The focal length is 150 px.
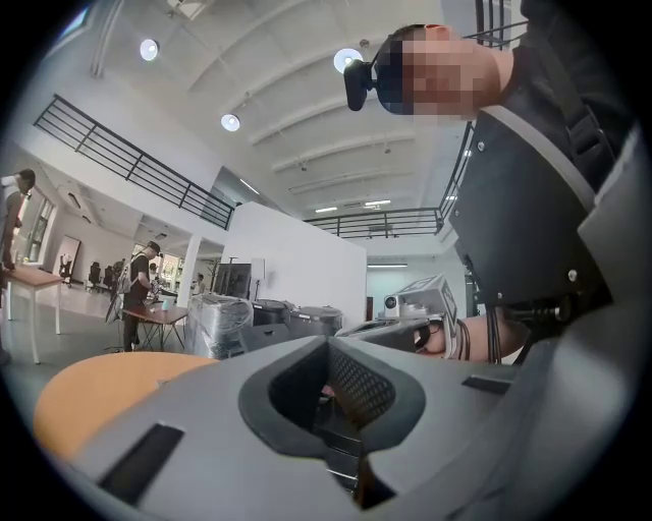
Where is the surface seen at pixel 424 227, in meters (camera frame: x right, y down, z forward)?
(2.756, -0.815, 3.858)

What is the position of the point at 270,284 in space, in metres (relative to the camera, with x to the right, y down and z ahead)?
(-1.197, 0.605, 3.147)

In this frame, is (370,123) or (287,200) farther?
(287,200)

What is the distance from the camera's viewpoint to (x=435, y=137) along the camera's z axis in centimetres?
305.1

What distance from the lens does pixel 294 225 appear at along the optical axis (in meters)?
3.38

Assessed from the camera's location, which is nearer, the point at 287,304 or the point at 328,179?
the point at 287,304

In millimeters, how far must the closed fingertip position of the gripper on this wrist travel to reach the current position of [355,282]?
2590

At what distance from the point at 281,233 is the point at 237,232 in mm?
1647

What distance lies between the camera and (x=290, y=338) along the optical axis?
1.43 meters

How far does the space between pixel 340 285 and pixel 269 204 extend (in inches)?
208.63

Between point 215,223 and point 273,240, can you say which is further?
point 215,223

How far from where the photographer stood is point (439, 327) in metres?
0.15

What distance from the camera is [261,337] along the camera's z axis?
3.866 ft

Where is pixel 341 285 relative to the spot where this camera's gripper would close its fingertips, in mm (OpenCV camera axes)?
(264, 462, 2552)

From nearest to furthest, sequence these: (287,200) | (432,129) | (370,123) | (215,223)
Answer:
(432,129), (370,123), (215,223), (287,200)

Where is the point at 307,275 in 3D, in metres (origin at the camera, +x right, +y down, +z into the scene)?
(-0.369, 0.366, 2.913)

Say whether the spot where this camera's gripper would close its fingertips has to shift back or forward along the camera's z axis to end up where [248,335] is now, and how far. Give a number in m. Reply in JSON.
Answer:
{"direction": "forward", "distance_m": 0.993}

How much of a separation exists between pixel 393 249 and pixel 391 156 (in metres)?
3.26

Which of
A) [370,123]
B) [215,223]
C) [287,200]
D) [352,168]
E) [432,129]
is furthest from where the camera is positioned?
[287,200]

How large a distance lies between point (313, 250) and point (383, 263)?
2.53 m

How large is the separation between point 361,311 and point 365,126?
5.03 m

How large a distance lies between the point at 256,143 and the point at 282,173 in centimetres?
161.2

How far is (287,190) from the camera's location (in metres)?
6.74

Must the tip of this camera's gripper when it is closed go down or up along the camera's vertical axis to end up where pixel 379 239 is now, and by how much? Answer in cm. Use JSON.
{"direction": "up", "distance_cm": 51.8}

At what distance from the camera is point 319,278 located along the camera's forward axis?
2816 mm

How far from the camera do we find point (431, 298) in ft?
0.52

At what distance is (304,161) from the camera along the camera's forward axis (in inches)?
203.57
